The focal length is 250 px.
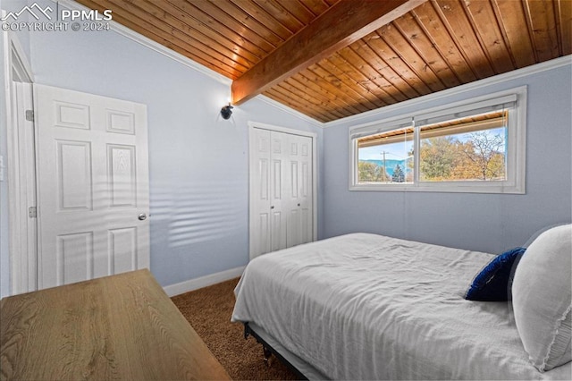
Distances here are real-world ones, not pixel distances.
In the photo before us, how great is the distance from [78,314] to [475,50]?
10.5 feet

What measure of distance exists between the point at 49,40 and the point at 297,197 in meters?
3.19

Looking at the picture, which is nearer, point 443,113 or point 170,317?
point 170,317

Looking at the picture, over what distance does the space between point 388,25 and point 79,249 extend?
325 cm

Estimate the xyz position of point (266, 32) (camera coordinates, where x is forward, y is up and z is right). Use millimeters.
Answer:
(2322, 1451, -177)

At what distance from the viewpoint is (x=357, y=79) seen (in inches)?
114

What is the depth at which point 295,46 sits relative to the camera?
90.6 inches

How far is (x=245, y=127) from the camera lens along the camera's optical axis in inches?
133

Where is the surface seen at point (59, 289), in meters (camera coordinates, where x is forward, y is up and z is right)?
(1.12, -0.44, -1.00)

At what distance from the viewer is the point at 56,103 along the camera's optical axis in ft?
6.89

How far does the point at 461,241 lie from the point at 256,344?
7.86 feet

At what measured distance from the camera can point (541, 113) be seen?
229 centimetres

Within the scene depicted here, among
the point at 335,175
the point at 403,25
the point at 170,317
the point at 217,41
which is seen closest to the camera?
the point at 170,317

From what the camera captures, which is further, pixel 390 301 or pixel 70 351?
pixel 390 301

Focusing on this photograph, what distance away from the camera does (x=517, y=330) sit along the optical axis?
2.92 ft

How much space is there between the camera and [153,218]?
2.64 m

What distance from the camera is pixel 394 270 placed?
157cm

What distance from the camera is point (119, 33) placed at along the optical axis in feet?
8.02

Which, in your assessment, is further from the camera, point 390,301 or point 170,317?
point 390,301

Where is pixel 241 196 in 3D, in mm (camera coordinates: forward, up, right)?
(3375, -78, -591)

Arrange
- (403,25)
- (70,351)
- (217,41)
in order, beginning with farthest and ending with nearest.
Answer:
(217,41) → (403,25) → (70,351)

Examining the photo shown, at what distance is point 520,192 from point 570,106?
2.62 feet

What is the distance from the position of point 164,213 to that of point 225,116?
1376 mm
